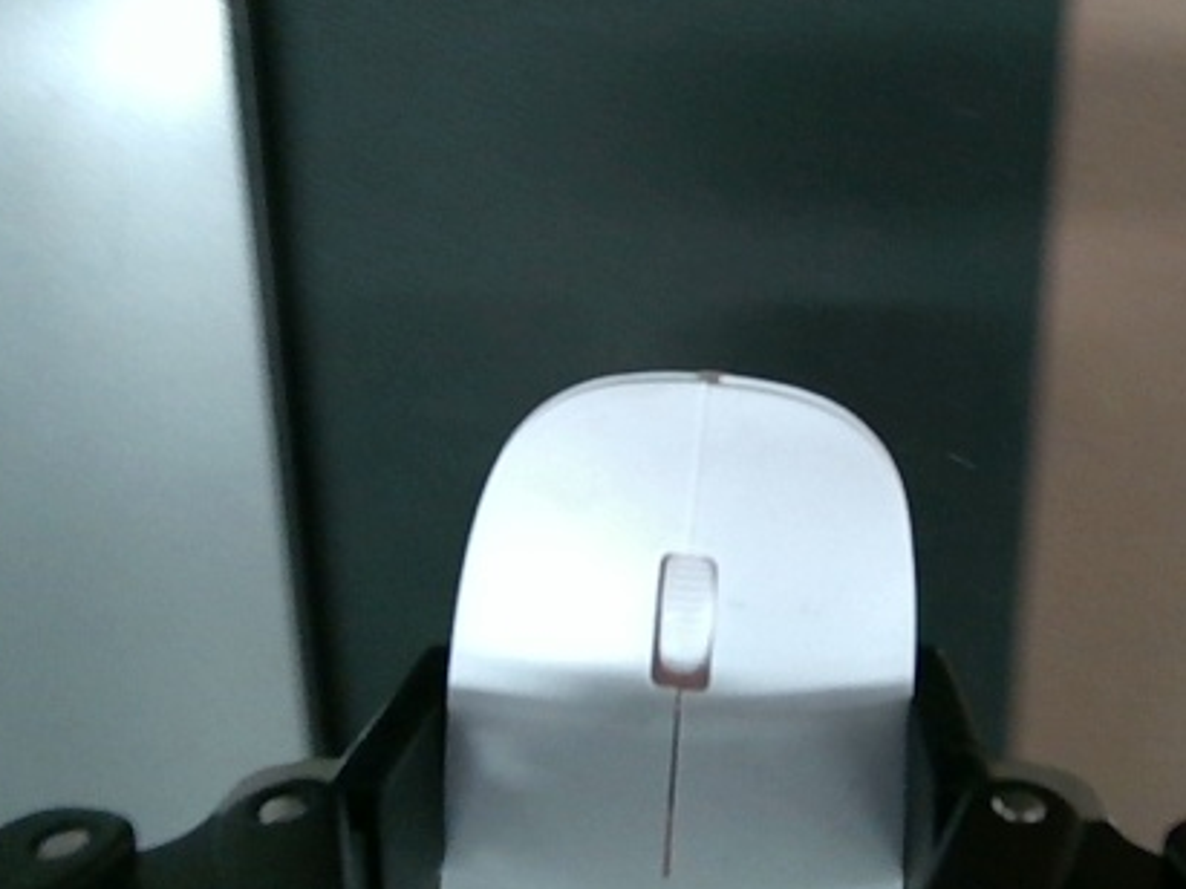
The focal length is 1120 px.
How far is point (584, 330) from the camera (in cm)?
21.6
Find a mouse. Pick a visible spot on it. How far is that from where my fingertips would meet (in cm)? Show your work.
Where the fingertips would meet: pixel (680, 738), depth ≈ 16.4 cm
Mouse: pixel (679, 671), depth ≈ 13.0 cm
Ahead = object depth − fingertip depth = 13.0 − 16.4 = -3.4 cm
Right of the fingertips ≈ 0.2 cm
Down from the fingertips ≈ -2.1 cm
Total distance = √(ahead² + right² + down²) = √((-3.4)² + 0.2² + (-2.1)²) = 4.0 cm
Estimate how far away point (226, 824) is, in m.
0.111
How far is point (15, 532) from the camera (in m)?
0.217
